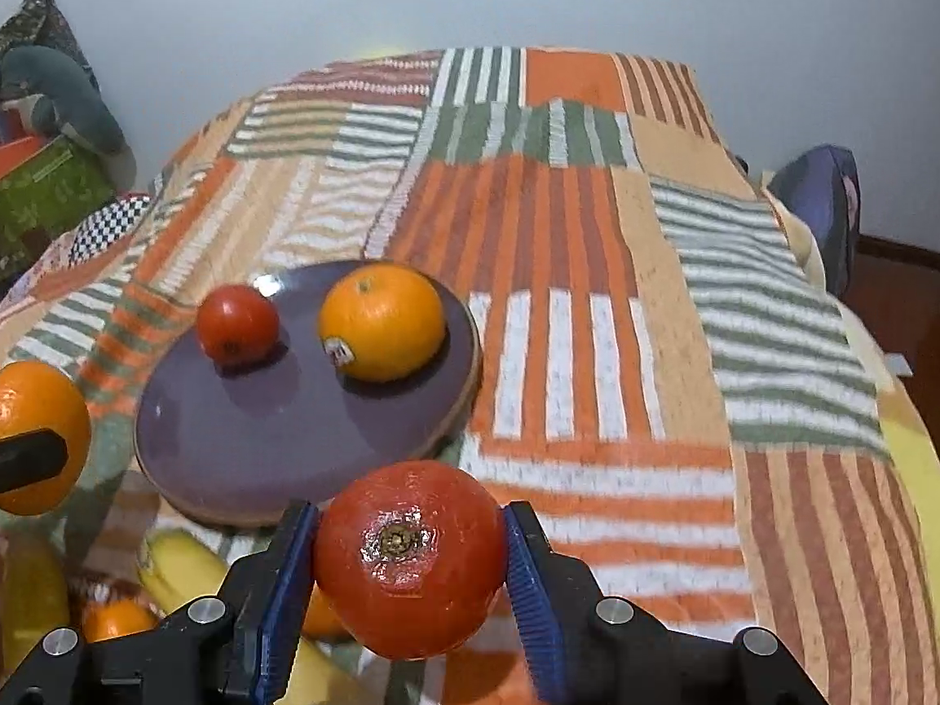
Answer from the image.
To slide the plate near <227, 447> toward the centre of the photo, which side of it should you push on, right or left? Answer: left
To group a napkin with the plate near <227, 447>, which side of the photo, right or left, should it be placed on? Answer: left
